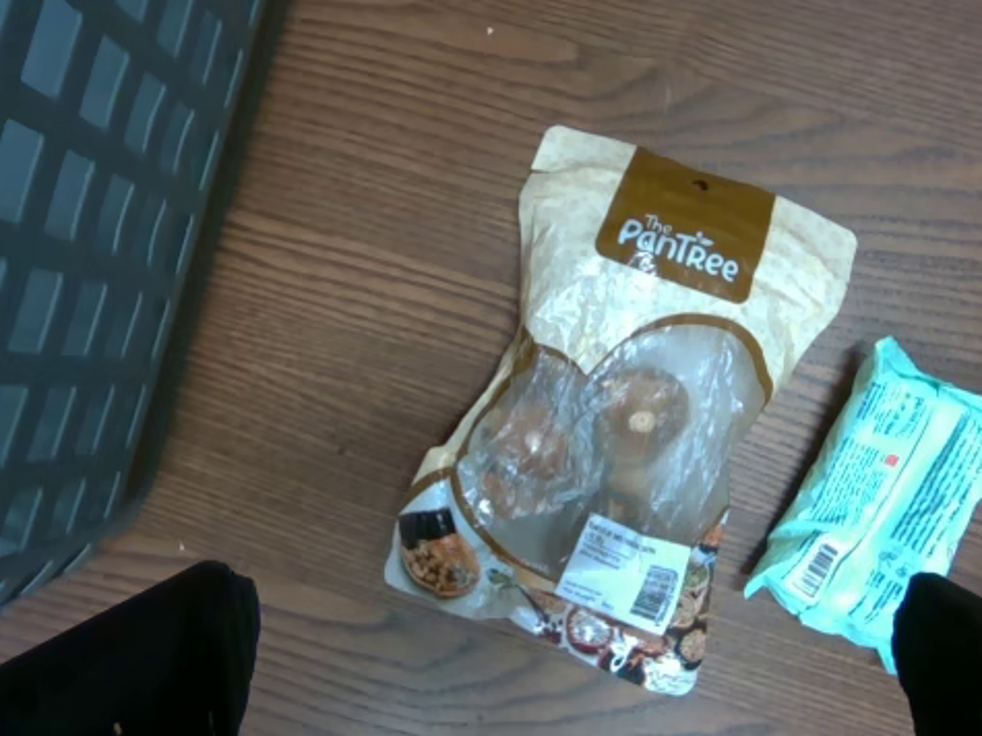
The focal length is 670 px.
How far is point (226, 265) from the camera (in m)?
0.32
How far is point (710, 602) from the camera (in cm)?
30.9
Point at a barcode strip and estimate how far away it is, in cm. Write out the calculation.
Location: (652, 604)
Edge pixels: (645, 618), (667, 569)
Size in the image = √((667 − 645)² + (618 − 569)²) = 54 px
Physical size ≈ 2.3 cm
Distance = focal length × physical size / size in the image = 670 × 2.3 / 54 = 28.5 cm
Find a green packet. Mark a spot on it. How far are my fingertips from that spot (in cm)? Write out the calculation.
Where the fingertips would meet: pixel (562, 603), depth ≈ 9.5 cm
Green packet: pixel (927, 443), depth ≈ 28.3 cm
Ahead = object depth − fingertip depth = 28.3 − 9.5 = 18.8 cm
Right of the fingertips ≈ 15.2 cm
Down from the fingertips ≈ -0.1 cm
Straight-line distance = √(ahead² + right² + down²) = √(18.8² + 15.2² + (-0.1)²) = 24.2 cm
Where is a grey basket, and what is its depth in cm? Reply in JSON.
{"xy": [81, 104], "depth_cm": 19.4}
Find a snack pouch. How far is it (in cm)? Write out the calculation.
Location: (559, 532)
Edge pixels: (533, 631), (709, 173)
Size in the image = √((709 − 533)² + (631 − 173)²) = 491 px
Physical size ≈ 21.7 cm
Distance = focal length × physical size / size in the image = 670 × 21.7 / 491 = 29.6 cm
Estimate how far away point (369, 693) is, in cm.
31.1
